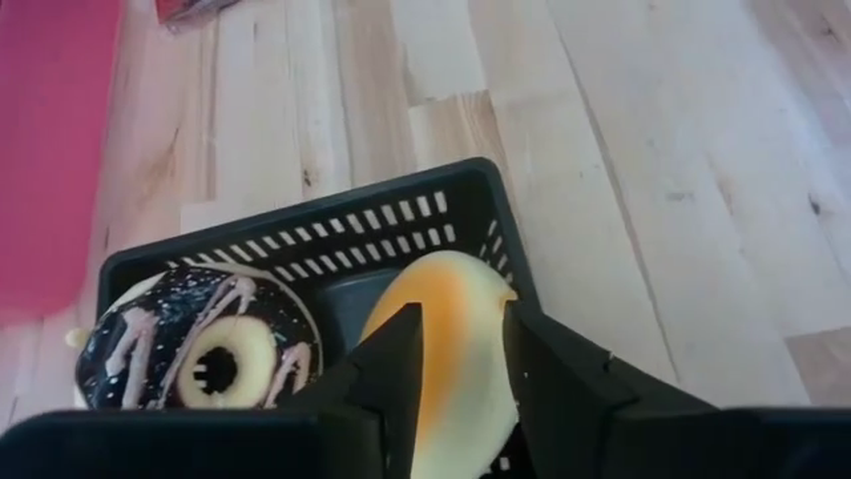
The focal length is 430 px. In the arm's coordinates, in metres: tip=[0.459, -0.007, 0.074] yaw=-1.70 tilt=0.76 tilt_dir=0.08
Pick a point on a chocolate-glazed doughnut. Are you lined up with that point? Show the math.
Chocolate-glazed doughnut: at (200, 353)
Spot straight below the gripper: (491, 360)
Error right in the image ≈ -0.092 m
Error up in the image ≈ -0.003 m
Image right, in the arm's axes = (cos(yaw), sin(yaw)) = (cos(-1.70), sin(-1.70)) = (-0.129, -0.992)
Image up, in the arm's axes = (-sin(yaw), cos(yaw)) = (0.992, -0.129)
Move = error right × image right + error up × image up = -0.092 × (-0.129, -0.992) + (-0.003) × (0.992, -0.129) = (0.009, 0.092) m
Target = tip + move = (0.459, -0.007) + (0.009, 0.092) = (0.468, 0.085) m
Length of the move = √(0.009² + 0.092²) = 0.092 m
Lined up (within 0.02 m)? 0.092 ≥ 0.02, so no
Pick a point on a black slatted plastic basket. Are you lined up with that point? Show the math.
Black slatted plastic basket: at (287, 253)
Spot straight below the gripper: (491, 360)
Error right in the image ≈ -0.077 m
Error up in the image ≈ 0.038 m
Image right, in the arm's axes = (cos(yaw), sin(yaw)) = (cos(-1.70), sin(-1.70)) = (-0.129, -0.992)
Image up, in the arm's axes = (-sin(yaw), cos(yaw)) = (0.992, -0.129)
Move = error right × image right + error up × image up = -0.077 × (-0.129, -0.992) + 0.038 × (0.992, -0.129) = (0.048, 0.071) m
Target = tip + move = (0.459, -0.007) + (0.048, 0.071) = (0.507, 0.064) m
Length of the move = √(0.048² + 0.071²) = 0.086 m
Lined up (within 0.02 m)? 0.086 ≥ 0.02, so no
